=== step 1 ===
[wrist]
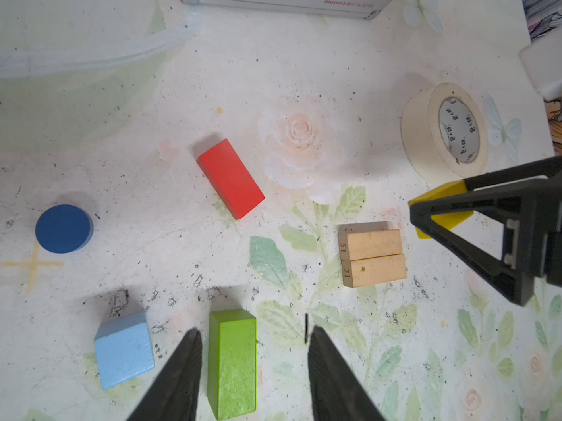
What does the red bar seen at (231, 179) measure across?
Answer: 1.3 inches
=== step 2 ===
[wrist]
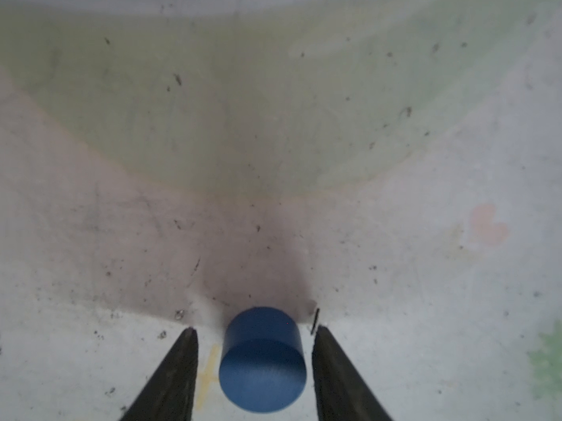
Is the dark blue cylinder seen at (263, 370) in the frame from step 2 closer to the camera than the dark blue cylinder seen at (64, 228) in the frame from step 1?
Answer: Yes
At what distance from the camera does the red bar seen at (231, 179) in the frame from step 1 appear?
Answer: 9.0 inches
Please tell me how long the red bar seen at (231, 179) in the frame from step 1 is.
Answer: 2.3 inches
